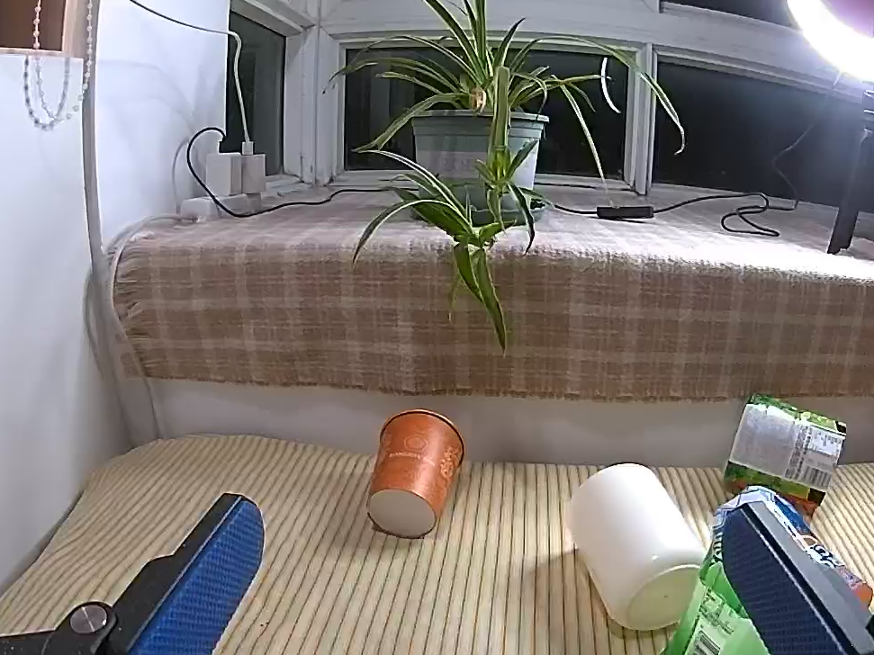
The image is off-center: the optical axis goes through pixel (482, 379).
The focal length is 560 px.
[request] Hey, could you tell me where the potted plant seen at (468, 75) sits relative to the gripper camera? Give me x, y, z in centimeters, with the axes defined as x right, y down, z forward.
[reply] -1.5, -29.8, 53.0
